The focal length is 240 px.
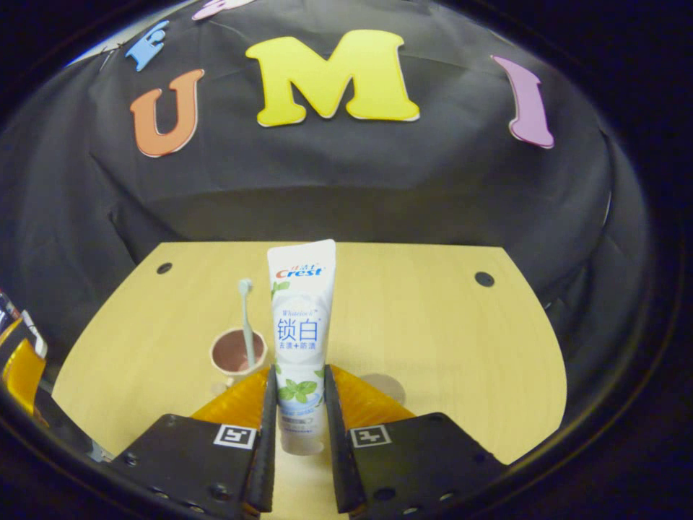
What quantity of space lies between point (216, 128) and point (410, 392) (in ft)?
2.467

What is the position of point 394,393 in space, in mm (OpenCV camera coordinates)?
(78, 211, 272)

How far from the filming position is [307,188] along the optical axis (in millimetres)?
516

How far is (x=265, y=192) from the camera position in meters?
0.525

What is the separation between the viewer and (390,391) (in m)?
0.276

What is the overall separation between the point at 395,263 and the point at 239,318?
0.356 meters

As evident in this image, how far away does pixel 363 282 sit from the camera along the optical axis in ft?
1.536

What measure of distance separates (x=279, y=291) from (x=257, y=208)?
506mm

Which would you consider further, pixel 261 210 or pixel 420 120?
pixel 261 210

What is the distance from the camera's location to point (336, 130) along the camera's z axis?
43.9 centimetres

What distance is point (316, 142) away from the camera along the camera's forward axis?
459 mm

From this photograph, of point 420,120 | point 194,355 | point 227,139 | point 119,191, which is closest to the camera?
point 194,355

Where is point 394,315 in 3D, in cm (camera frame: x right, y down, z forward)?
(8.8, 11.1, 39.7)

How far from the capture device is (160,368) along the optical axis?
26.1 centimetres

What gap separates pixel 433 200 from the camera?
0.506 metres

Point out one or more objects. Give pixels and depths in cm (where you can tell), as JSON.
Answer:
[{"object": "desk", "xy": [455, 347], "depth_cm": 33.5}, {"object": "white toothpaste tube", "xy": [301, 325], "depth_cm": 11.1}, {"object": "round coaster", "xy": [384, 386]}, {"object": "cup", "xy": [234, 354], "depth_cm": 25.6}]

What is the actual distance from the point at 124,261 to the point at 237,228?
2.129 ft

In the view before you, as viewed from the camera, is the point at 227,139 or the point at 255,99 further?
the point at 227,139
